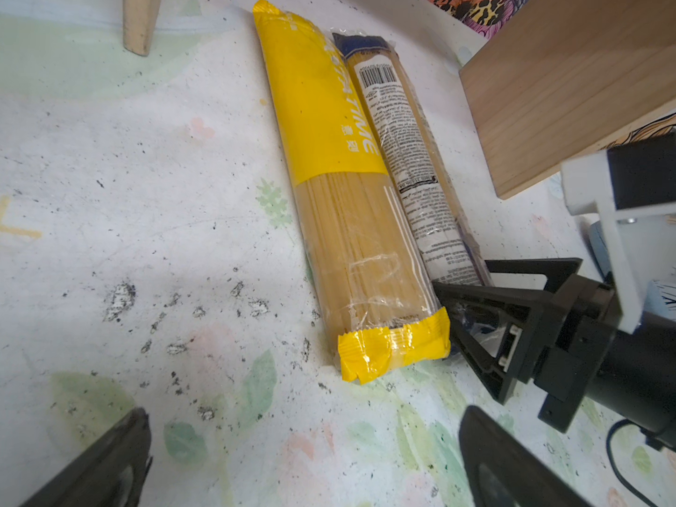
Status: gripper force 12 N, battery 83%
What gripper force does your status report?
My status reports a gripper force of 12 N.
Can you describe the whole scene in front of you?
Two packets of long pasta, one with bright yellow ends and one with a white printed label, lie on a pale surface with faded leaf prints and dark scuff marks. A black mechanical gripper comes in from the right beside them, and two blurry dark fingers show at the bottom edge. A light wooden panel stands at the upper right, with a bit of colourful patterned material near the top.
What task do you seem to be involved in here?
It looks like packets of long, thin pasta are being handled with grippers.
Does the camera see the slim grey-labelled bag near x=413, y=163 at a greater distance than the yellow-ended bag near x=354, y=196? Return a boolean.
True
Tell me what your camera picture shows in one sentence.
Two clear packets of long, thin pasta lie side by side on a white, leaf-patterned surface, with a black gripper reaching in from the right.
